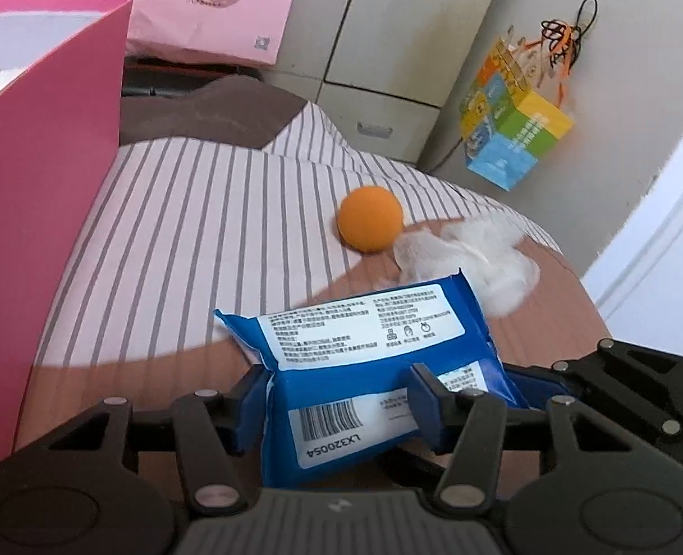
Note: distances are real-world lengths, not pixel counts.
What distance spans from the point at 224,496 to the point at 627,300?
764 mm

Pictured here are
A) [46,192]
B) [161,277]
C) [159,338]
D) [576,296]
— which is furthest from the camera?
[576,296]

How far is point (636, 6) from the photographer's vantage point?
435mm

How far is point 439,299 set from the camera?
0.579 ft

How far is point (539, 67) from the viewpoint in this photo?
60.1 centimetres

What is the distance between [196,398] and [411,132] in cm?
103.8

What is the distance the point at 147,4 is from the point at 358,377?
746 millimetres

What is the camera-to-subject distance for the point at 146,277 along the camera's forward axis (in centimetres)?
18.4

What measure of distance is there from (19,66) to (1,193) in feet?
0.555

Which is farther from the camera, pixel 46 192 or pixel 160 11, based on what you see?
pixel 160 11

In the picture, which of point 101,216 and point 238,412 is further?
point 101,216

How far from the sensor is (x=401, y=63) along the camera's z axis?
0.873 m

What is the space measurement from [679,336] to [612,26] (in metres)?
0.687

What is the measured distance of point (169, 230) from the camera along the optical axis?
0.211 m

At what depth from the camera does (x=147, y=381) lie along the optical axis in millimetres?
148

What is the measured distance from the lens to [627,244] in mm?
523

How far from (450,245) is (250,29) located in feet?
2.065

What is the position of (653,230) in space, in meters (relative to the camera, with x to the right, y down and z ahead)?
(0.477, -0.072, 0.507)

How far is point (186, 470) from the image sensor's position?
2.61 inches

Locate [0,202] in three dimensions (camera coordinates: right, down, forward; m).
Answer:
(-0.099, -0.022, 0.091)

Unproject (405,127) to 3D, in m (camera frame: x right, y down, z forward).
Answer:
(0.163, -0.382, 1.014)

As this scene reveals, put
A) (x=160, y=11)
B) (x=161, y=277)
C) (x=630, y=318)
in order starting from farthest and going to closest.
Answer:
(x=630, y=318) > (x=160, y=11) > (x=161, y=277)
